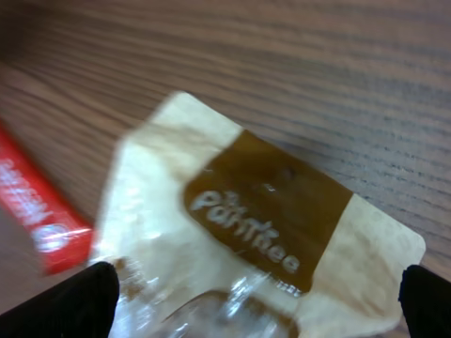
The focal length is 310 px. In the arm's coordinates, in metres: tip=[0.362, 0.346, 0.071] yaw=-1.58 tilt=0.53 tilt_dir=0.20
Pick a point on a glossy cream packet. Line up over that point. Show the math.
Glossy cream packet: pixel (289, 230)
Where the gripper would land: (273, 252)
Offset right in the picture ≈ 0.007 m
Offset up in the picture ≈ 0.010 m
Picture right, in the arm's axes = (cos(yaw), sin(yaw)) = (cos(-1.58), sin(-1.58)) = (-0.009, -1.000)
Picture up, in the arm's axes = (-sin(yaw), cos(yaw)) = (1.000, -0.009)
Move = offset right × picture right + offset up × picture up = 0.007 × (-0.009, -1.000) + 0.010 × (1.000, -0.009) = (0.010, -0.007) m
New position = tip + move = (0.362, 0.346) + (0.010, -0.007) = (0.372, 0.339) m
Distance to move = √(0.010² + (-0.007)²) = 0.012 m
Lined up to begin with (within 0.02 m)? 0.012 < 0.02, so yes
